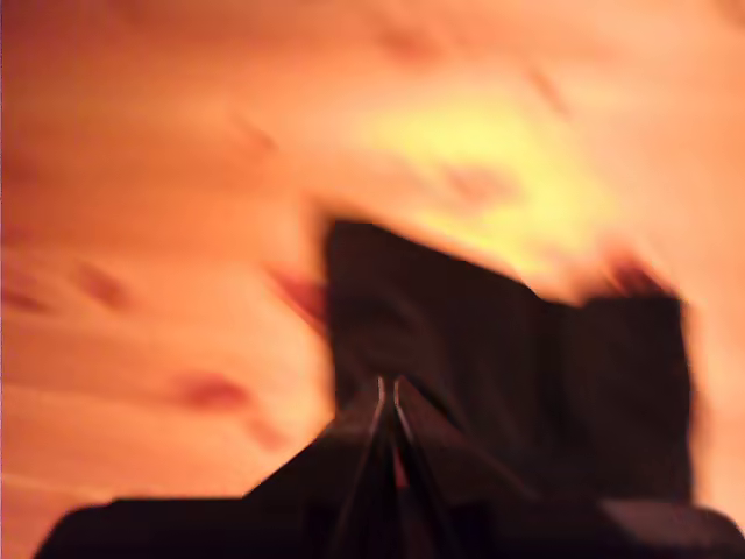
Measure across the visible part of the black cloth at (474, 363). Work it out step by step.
Physical size ≈ 20.3 cm
Edge pixels: (328, 328), (689, 415)
Size in the image = √((689 − 328)² + (415 − 328)²) = 371 px
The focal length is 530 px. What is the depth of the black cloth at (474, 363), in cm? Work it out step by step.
Distance = focal length × physical size / size in the image = 530 × 20.3 / 371 = 29.0 cm
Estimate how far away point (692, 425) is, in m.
0.279
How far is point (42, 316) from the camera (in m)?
0.338
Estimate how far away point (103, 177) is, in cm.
38.7
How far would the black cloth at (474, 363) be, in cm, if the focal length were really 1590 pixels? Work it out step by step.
Distance = focal length × physical size / size in the image = 1590 × 20.3 / 371 = 87.0 cm
